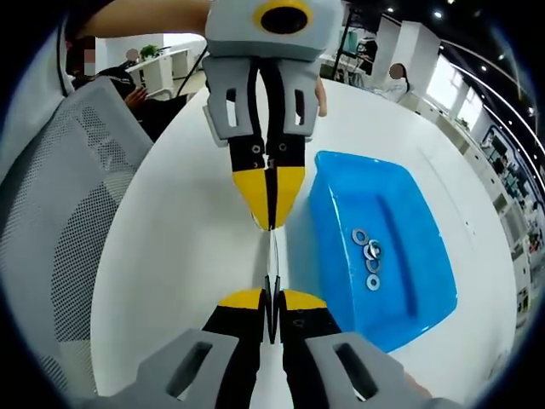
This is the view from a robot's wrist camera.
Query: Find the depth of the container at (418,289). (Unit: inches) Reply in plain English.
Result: The container at (418,289) is at a depth of 5.1 in.
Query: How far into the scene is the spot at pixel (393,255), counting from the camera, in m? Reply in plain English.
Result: The distance from the camera to the spot at pixel (393,255) is 0.160 m.
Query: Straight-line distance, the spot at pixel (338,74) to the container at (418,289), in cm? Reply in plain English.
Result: The container at (418,289) lies at a distance from the spot at pixel (338,74) of about 243.5 cm.
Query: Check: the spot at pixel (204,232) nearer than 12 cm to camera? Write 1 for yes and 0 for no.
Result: 0
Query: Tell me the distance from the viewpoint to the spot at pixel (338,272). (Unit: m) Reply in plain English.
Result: Relative to the camera, the spot at pixel (338,272) sits at a depth of 0.115 m.
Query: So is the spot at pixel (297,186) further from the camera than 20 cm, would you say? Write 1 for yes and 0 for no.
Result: 0
